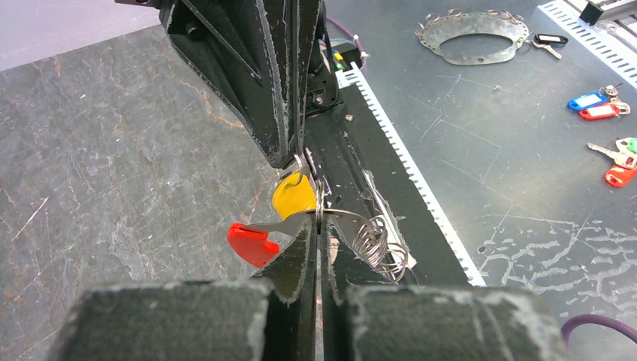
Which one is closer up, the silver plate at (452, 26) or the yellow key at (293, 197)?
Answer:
The closer one is the yellow key.
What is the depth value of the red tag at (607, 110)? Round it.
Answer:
Its depth is about 17 in.
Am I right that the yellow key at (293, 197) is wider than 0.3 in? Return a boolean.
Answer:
True
